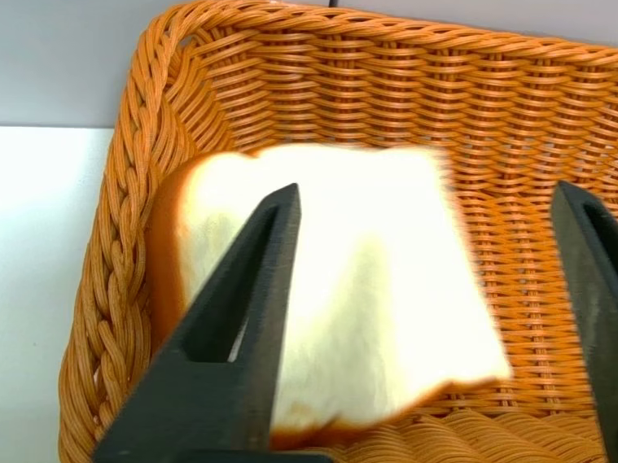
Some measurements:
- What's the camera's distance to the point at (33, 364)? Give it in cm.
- About 23.2cm.
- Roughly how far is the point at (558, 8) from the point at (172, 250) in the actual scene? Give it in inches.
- About 7.9in.
